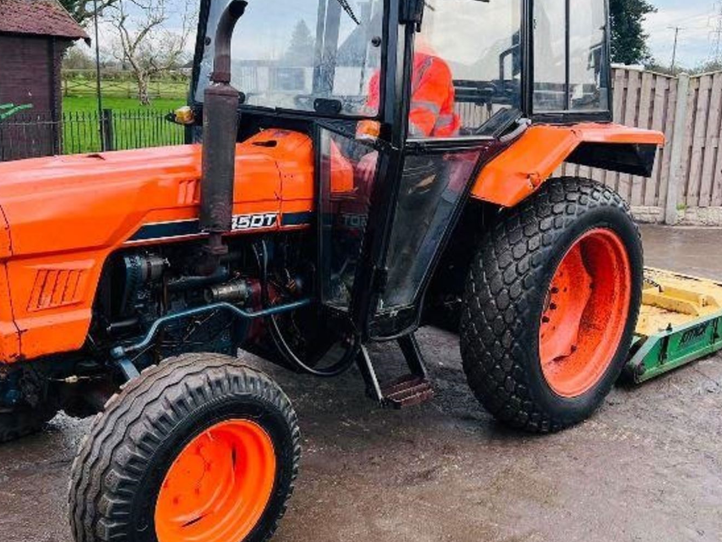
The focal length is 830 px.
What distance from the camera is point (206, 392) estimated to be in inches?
103

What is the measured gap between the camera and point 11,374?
324 centimetres

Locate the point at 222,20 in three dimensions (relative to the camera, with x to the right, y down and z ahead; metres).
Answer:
(-0.45, -0.81, 2.63)

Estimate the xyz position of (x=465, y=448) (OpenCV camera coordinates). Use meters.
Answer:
(0.47, 0.79, 3.75)

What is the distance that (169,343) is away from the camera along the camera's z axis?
3.14 meters

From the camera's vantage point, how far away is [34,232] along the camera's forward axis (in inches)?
101

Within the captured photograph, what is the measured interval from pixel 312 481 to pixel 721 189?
23.4ft

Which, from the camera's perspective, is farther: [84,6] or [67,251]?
[84,6]

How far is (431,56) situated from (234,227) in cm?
105

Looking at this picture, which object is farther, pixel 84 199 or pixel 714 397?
pixel 714 397

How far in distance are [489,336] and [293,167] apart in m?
1.11

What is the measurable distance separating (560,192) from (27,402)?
251 centimetres

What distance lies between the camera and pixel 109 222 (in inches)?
108

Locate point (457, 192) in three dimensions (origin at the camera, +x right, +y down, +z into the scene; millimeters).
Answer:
(407, -332, 3503)

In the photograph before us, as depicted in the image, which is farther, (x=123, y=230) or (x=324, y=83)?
(x=324, y=83)

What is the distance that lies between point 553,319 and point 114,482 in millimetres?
2473

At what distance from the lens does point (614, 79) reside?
8801 mm

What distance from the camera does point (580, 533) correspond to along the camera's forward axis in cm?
311

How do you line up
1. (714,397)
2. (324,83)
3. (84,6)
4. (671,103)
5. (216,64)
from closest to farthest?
1. (216,64)
2. (324,83)
3. (714,397)
4. (671,103)
5. (84,6)

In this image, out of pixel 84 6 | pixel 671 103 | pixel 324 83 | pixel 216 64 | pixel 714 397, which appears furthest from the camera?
pixel 84 6

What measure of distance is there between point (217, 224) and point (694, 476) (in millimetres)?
2265

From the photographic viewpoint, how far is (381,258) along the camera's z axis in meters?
3.31

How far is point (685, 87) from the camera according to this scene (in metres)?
8.61
